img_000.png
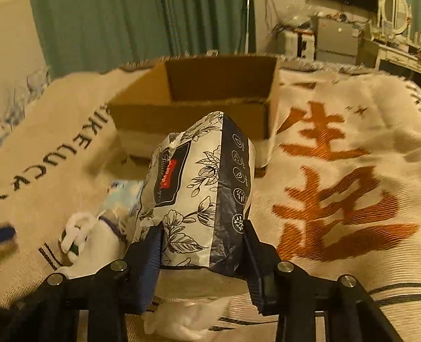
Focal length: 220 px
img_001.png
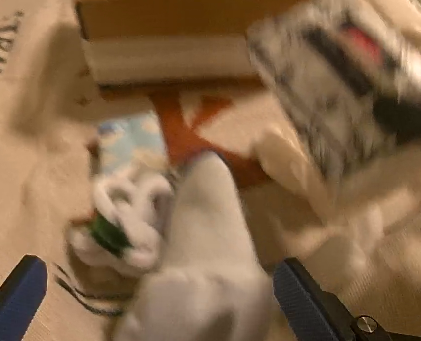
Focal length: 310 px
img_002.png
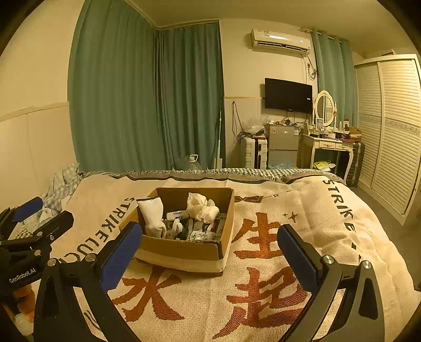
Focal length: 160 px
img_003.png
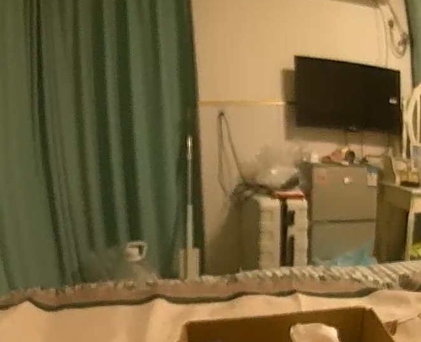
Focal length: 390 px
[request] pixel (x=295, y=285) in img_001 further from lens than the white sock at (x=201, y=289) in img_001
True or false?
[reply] False.
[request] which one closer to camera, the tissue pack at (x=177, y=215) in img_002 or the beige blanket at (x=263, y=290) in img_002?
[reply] The beige blanket.
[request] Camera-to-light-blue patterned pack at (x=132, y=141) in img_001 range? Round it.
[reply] 9 inches.
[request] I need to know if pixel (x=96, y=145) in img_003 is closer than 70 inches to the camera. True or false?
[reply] False.
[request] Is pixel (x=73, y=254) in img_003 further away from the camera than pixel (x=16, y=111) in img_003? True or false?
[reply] True.
